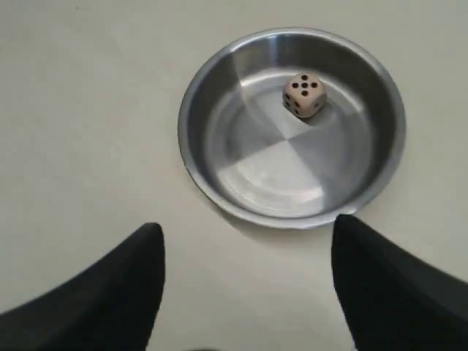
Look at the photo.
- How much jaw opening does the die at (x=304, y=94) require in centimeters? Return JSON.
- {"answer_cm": 3.7}
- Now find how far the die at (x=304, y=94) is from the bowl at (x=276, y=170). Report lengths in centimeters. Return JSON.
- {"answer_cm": 7.0}
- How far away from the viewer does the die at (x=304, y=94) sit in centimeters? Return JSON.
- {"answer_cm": 31.5}
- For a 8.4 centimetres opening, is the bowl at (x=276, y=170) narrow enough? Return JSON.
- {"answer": false}
